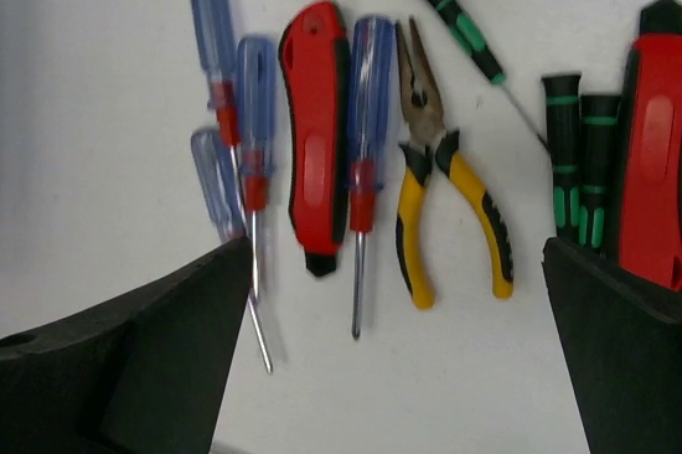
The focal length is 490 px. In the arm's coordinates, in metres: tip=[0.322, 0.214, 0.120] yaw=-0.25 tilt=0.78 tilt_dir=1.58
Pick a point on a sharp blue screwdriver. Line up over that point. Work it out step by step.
Sharp blue screwdriver: pixel (256, 61)
Spot straight below the gripper: (456, 197)
Offset right in the image ≈ -0.112 m
Offset up in the image ≈ 0.078 m
Image right, in the arm's axes = (cos(yaw), sin(yaw)) = (cos(-0.25), sin(-0.25)) = (0.969, -0.247)
Image up, in the arm's axes = (-sin(yaw), cos(yaw)) = (0.247, 0.969)
Move = offset right * image right + offset up * image up = -0.112 * (0.969, -0.247) + 0.078 * (0.247, 0.969) = (-0.089, 0.103) m
New position = tip + move = (0.322, 0.214) + (-0.089, 0.103) = (0.233, 0.317) m
Distance to move = sqrt((-0.089)^2 + 0.103^2) = 0.136 m
Lined up to begin with (within 0.02 m)? 0.136 >= 0.02, so no
